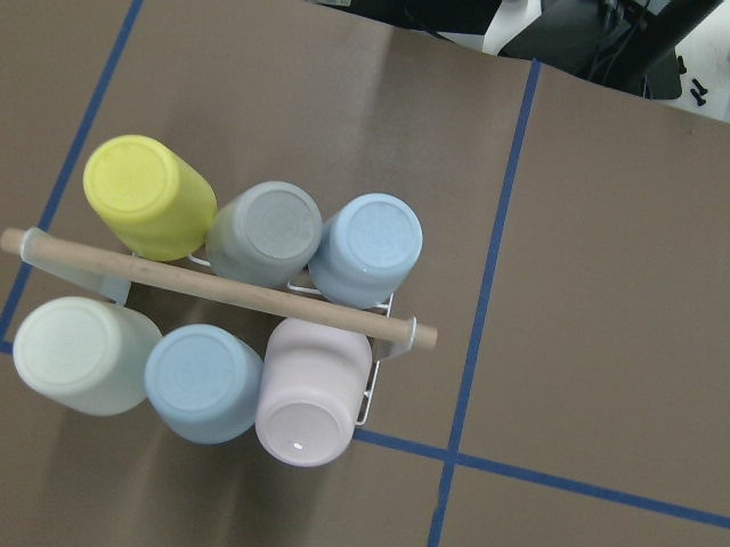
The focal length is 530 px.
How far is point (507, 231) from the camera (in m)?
0.506
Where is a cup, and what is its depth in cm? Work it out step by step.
Pixel: (82, 350)
Opposite edges: (69, 406), (98, 300)
Apparent span = √((98 - 69)² + (406 - 300)²) = 110 px
Physical span ≈ 6.1 cm
Depth = focal length · physical span / apparent span = 530 · 6.1 / 110 = 29.4 cm
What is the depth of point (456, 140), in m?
0.518
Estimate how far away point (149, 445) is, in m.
0.437
